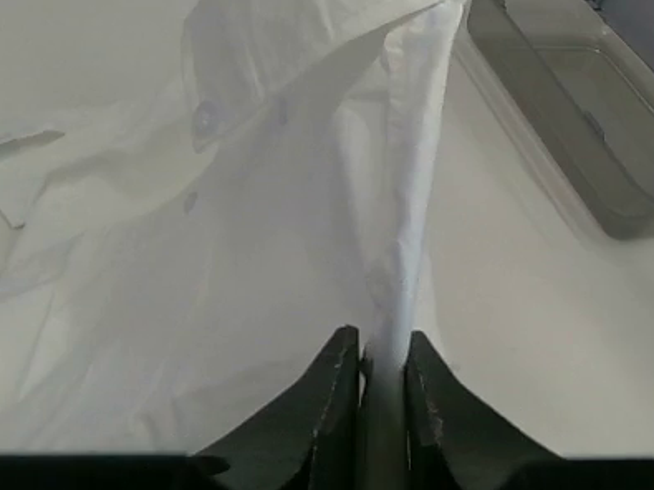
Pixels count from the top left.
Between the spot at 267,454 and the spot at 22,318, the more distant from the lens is the spot at 22,318.
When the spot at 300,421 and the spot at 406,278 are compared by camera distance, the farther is the spot at 406,278.
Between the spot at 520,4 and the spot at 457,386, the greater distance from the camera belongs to the spot at 520,4.
